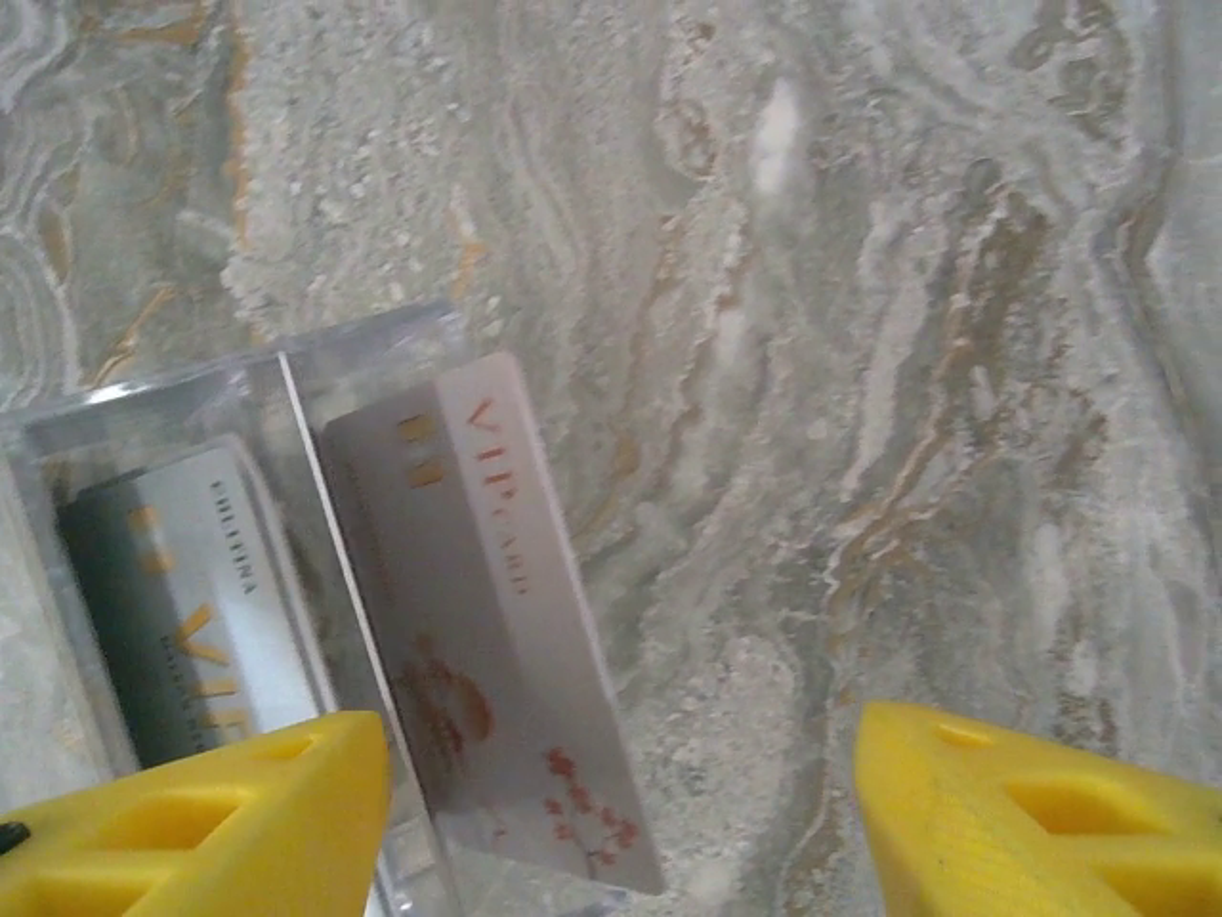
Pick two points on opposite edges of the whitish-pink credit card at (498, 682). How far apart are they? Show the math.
Actual size ≈ 8.4 cm
Edges: (413, 388), (551, 865)
Size in pixels = sqrt((551 - 413)^2 + (865 - 388)^2) = 497 px
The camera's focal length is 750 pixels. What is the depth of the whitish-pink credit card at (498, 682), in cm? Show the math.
Depth = focal length * actual size / size in pixels = 750 * 8.4 / 497 = 12.7 cm
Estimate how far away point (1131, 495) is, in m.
0.240
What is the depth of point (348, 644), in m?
0.166
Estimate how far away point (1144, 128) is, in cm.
24.5
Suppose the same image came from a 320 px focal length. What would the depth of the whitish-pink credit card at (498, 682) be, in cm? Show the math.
Depth = focal length * actual size / size in pixels = 320 * 8.4 / 497 = 5.4 cm
